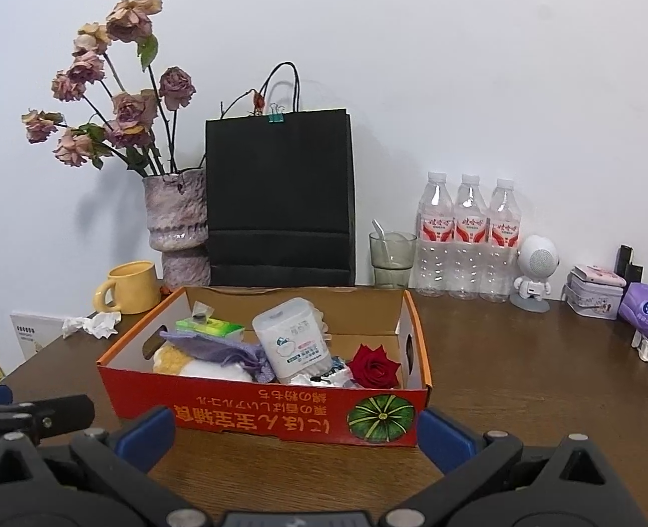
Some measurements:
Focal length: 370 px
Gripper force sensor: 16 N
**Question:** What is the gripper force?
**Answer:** It reads 16 N.

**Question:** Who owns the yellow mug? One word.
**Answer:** Unknown; the photo can't tell me who owns it.

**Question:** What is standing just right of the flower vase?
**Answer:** It is a black paper bag with dark handles.

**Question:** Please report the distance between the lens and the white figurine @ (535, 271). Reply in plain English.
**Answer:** Close to 59.8 centimeters.

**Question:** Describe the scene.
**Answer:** A brown wooden table stands against a pale wall, with an open red box of assorted items at the front. Behind it are a vase of dried-looking flowers, a black bag, a glass and three clear bottles. A yellow mug sits on the left, and parts of a gripper show along the bottom edge.

